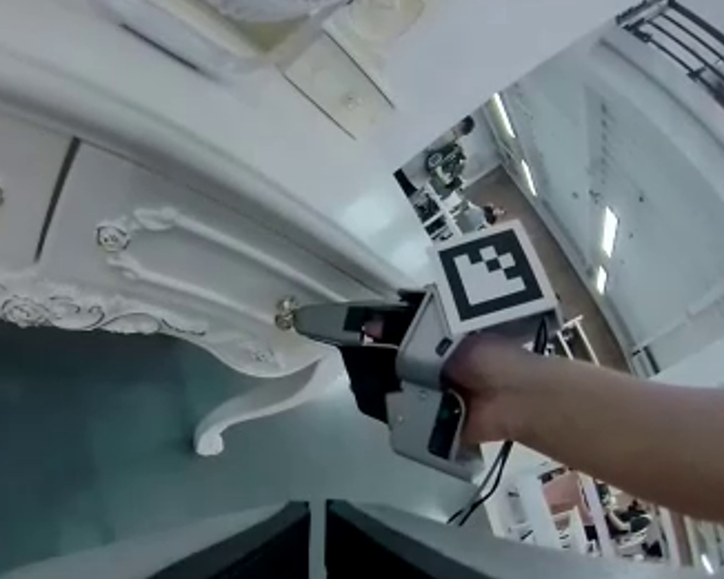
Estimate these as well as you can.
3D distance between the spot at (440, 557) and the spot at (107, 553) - 8 cm
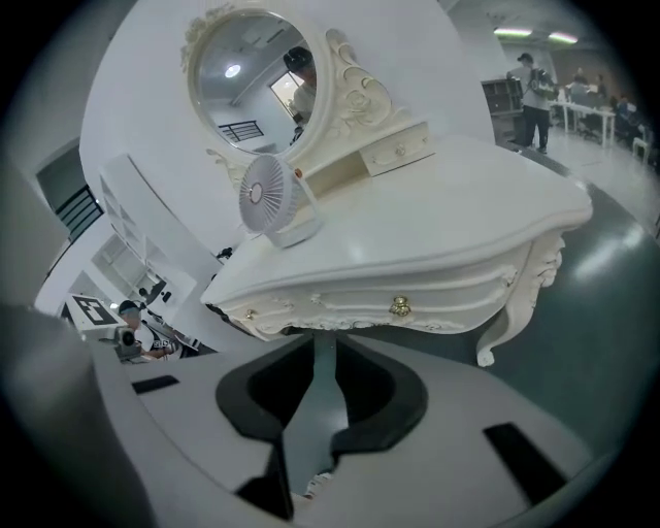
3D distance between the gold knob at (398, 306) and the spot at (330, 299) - 12 cm
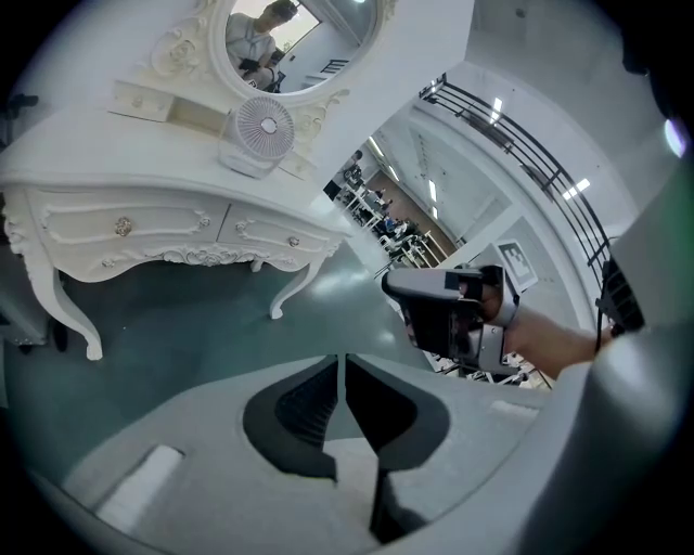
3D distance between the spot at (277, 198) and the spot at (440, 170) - 379 cm
